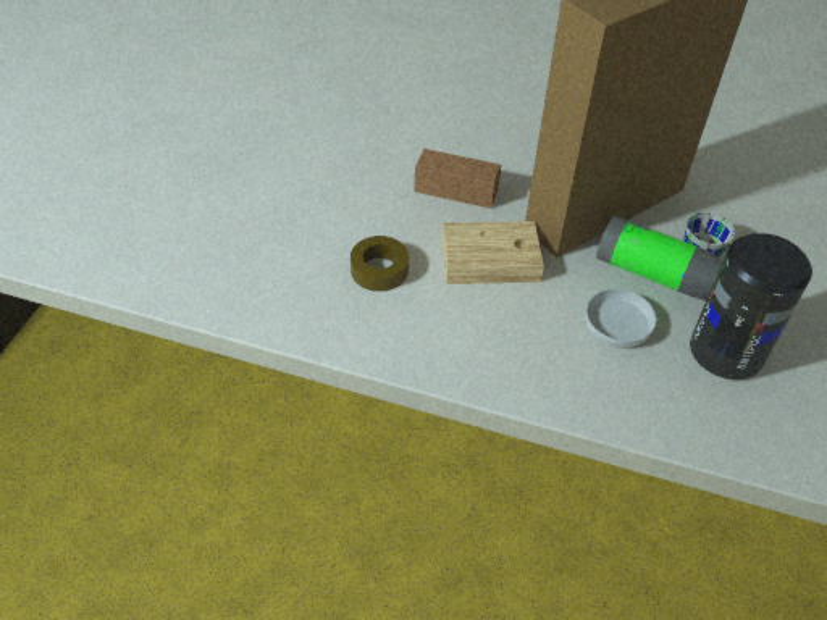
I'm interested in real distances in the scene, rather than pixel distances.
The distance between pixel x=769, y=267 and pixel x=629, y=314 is 15.0 cm.
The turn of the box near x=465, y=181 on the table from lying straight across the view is 17 degrees.
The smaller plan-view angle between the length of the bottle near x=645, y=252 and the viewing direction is 61 degrees.
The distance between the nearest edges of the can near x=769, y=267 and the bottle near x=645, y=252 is 1.1 cm.
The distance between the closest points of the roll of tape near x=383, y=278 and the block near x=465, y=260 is 3.5 cm.
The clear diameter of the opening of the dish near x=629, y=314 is 6.1 cm.
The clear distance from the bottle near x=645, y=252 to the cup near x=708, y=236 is 0.8 cm.
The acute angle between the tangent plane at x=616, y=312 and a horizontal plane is 0 degrees.
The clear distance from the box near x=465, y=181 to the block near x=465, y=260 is 4.3 cm.
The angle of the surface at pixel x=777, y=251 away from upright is 90 degrees.
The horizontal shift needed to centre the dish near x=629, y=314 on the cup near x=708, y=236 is 13.7 cm.
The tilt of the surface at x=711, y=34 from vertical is 0 degrees.
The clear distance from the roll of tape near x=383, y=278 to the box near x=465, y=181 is 9.0 cm.
